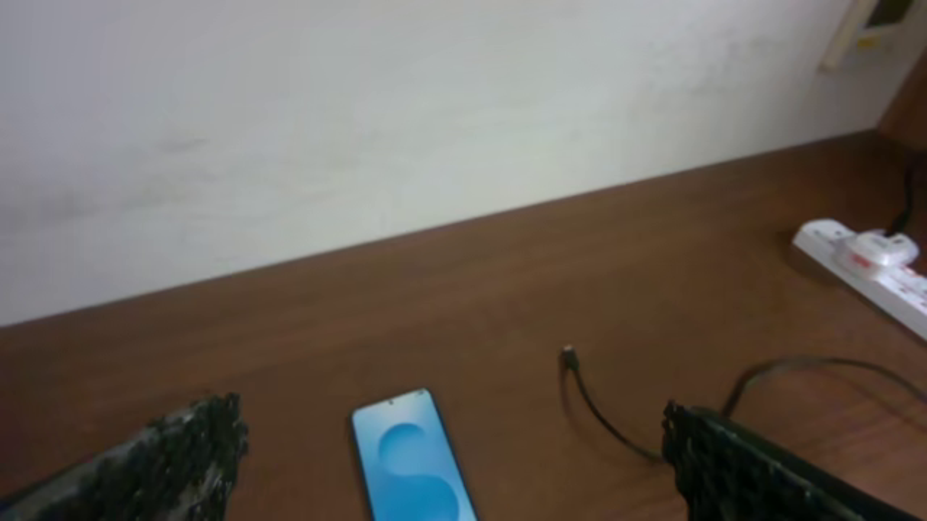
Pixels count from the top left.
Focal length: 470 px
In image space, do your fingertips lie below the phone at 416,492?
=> No.
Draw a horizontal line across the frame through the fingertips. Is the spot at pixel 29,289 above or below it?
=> The spot at pixel 29,289 appears above the fingertips in the frame.
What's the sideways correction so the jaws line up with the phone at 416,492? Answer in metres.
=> Maybe 0.038m left.
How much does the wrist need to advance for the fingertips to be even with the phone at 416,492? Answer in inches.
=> 7.1in or so.
